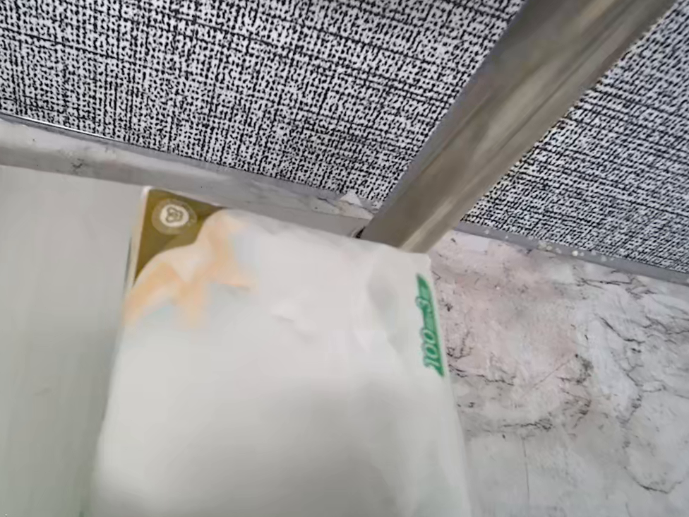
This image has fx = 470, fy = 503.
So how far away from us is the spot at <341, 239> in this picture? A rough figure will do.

14 cm

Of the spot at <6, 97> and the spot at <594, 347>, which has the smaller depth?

The spot at <6, 97>

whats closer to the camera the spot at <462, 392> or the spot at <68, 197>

The spot at <68, 197>

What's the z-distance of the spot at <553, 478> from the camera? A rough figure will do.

27 cm

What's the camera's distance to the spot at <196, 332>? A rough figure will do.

10 cm

